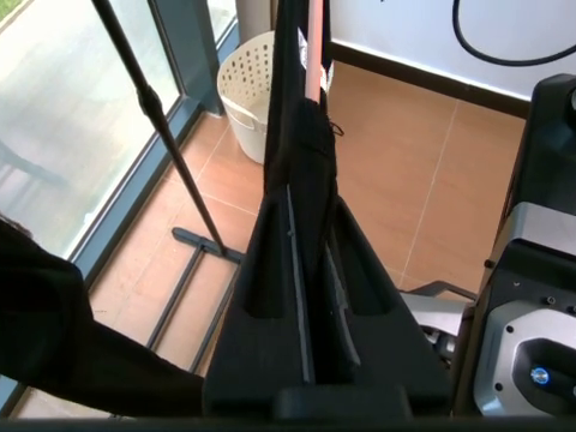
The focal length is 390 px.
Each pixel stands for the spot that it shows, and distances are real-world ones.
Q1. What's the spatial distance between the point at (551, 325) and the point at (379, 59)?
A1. roughly 164 centimeters

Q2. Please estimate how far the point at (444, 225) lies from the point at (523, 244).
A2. Straight line: 114 centimeters.

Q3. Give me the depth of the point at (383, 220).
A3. I'd estimate 156 centimeters.

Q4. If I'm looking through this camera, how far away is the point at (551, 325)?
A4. The point at (551, 325) sits about 43 centimeters away.

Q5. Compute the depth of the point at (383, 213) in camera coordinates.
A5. 158 centimeters, roughly.

